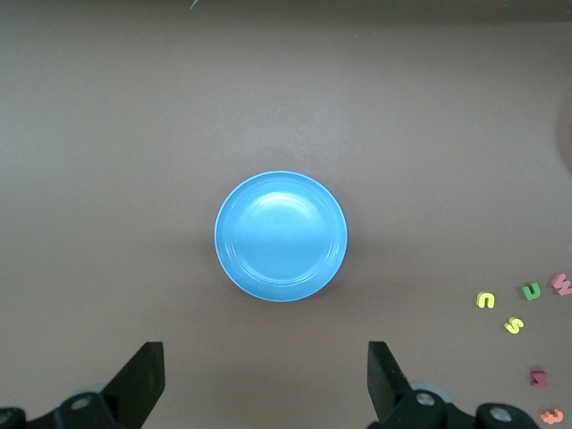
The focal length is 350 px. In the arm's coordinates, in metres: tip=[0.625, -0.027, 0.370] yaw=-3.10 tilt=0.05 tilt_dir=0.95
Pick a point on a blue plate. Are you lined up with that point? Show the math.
Blue plate: at (281, 230)
Spot straight below the gripper: (289, 228)
Error right in the image ~ -0.013 m
Error up in the image ~ -0.002 m
Image right, in the arm's axes = (cos(yaw), sin(yaw)) = (cos(-3.10), sin(-3.10)) = (-0.999, -0.042)
Image up, in the arm's axes = (-sin(yaw), cos(yaw)) = (0.042, -0.999)
Move = error right * image right + error up * image up = -0.013 * (-0.999, -0.042) + (-0.002) * (0.042, -0.999) = (0.013, 0.003) m
Goal = tip + move = (0.625, -0.027) + (0.013, 0.003) = (0.638, -0.024) m
Length of the move = sqrt(0.013**2 + 0.003**2) = 0.013 m
Lined up (within 0.02 m)? 0.013 < 0.02, so yes
